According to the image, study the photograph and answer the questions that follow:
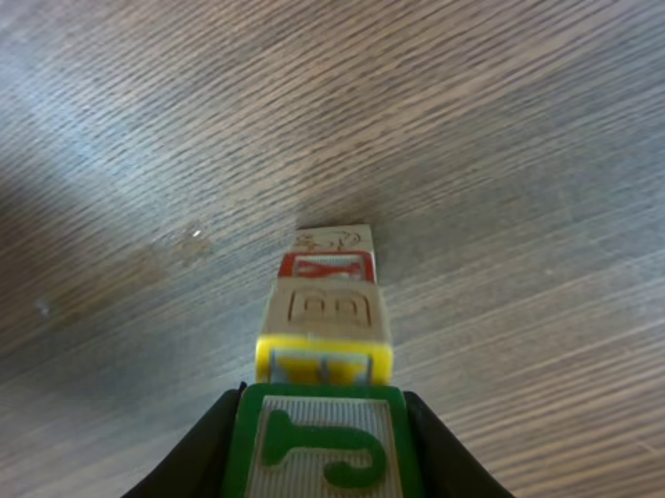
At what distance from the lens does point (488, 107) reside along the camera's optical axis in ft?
0.534

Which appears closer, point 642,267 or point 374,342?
point 374,342

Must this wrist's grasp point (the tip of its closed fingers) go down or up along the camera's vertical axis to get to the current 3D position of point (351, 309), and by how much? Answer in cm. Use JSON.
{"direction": "up", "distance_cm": 2.1}

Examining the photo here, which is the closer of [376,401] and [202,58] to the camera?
[376,401]

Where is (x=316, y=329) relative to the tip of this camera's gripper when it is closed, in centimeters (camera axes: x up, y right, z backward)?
(1.8, -0.1, 0.0)

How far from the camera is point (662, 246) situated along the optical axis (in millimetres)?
182

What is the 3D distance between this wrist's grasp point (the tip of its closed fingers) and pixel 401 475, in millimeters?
30

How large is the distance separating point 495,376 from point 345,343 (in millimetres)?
145

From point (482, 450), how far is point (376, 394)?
0.181 metres

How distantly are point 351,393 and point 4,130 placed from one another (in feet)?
0.574

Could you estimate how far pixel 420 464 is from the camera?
71 millimetres

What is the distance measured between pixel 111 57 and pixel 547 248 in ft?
0.598

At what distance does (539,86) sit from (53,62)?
0.575 feet

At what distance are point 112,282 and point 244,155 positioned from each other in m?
0.084

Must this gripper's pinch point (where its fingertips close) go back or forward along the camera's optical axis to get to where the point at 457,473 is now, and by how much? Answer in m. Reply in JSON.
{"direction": "back", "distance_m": 0.034}

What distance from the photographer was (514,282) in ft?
0.624

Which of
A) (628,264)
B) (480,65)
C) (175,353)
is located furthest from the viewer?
(175,353)

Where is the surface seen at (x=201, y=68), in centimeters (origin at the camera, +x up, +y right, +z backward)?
(6.5, -4.7, -16.0)

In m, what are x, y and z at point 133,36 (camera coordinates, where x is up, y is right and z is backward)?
(0.075, -0.070, -0.156)

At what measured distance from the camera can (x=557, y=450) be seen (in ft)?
0.742

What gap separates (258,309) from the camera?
0.198 m

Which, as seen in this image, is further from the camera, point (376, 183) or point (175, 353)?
point (175, 353)

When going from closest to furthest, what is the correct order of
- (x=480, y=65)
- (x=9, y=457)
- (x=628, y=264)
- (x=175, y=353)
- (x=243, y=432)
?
1. (x=243, y=432)
2. (x=480, y=65)
3. (x=628, y=264)
4. (x=175, y=353)
5. (x=9, y=457)

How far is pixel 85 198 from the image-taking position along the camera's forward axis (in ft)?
0.591

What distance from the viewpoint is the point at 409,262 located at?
188 millimetres

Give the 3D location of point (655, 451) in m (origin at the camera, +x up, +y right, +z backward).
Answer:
(-0.101, 0.161, -0.225)

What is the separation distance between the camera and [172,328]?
8.02 inches
